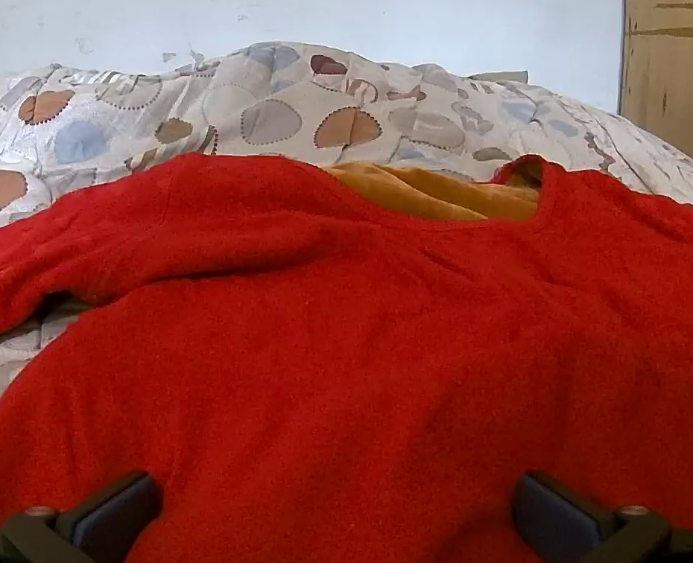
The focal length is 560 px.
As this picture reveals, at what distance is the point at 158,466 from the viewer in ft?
0.415

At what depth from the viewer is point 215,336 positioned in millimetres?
187

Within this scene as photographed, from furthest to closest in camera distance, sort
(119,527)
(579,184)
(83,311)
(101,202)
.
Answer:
(579,184)
(101,202)
(83,311)
(119,527)

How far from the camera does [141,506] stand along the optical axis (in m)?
0.110

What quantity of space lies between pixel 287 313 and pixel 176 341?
0.043m

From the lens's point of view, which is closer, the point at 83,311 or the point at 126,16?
the point at 83,311

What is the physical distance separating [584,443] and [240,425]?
93 mm

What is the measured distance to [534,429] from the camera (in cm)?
13.9

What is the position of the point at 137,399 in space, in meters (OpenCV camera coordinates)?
(-0.061, 0.033, 0.151)

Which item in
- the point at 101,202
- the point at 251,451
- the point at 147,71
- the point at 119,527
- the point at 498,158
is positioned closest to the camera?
the point at 119,527

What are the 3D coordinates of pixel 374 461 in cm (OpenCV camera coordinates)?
(0.7, 4.4, 13.0)

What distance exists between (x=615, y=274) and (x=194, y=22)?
129.3 cm

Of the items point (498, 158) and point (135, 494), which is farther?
point (498, 158)

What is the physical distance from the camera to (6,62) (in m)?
1.210

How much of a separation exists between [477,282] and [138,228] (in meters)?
0.162

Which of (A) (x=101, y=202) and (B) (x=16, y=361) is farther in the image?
(A) (x=101, y=202)

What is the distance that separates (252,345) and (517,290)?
105 millimetres

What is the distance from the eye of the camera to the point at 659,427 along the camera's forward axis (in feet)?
0.444

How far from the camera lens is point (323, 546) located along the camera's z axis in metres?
0.107

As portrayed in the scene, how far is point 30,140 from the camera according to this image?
425 mm

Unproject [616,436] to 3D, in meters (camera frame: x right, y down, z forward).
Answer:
(0.075, 0.041, 0.135)

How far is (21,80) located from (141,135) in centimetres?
20.7

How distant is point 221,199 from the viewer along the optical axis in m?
0.279
